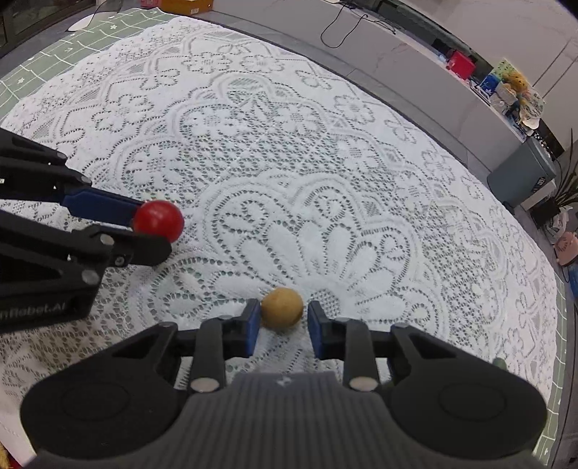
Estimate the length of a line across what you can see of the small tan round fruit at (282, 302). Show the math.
True span: about 2.4 cm
Endpoints: (282, 287), (282, 328)
Span in the image = 328 - 287 = 41 px
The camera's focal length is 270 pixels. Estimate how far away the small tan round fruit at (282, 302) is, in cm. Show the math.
Depth = focal length * true span / span in the image = 270 * 2.4 / 41 = 15.8 cm
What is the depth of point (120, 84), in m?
0.24
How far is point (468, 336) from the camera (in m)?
0.21
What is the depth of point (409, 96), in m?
1.23
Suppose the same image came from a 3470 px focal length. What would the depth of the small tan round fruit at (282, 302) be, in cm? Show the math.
Depth = focal length * true span / span in the image = 3470 * 2.4 / 41 = 203.1 cm
